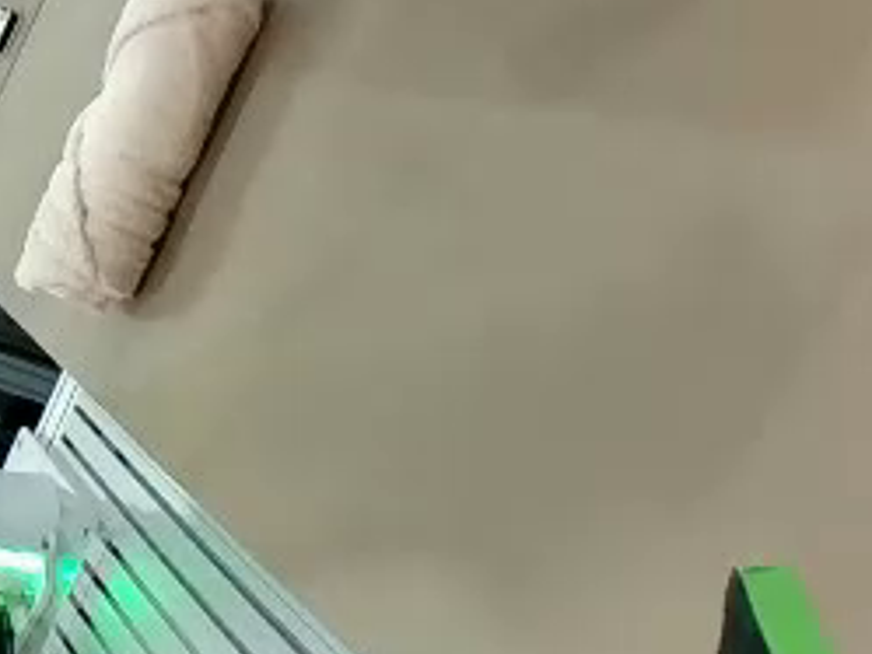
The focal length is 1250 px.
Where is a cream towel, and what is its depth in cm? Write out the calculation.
Pixel: (187, 26)
Edges: (86, 110), (198, 160)
Apparent size = √((198 − 86)² + (160 − 110)²) = 123 px
Actual size ≈ 7.3 cm
Depth = focal length × actual size / apparent size = 1250 × 7.3 / 123 = 74.2 cm
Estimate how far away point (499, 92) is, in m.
0.519
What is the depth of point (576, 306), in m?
0.438
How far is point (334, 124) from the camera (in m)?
0.619
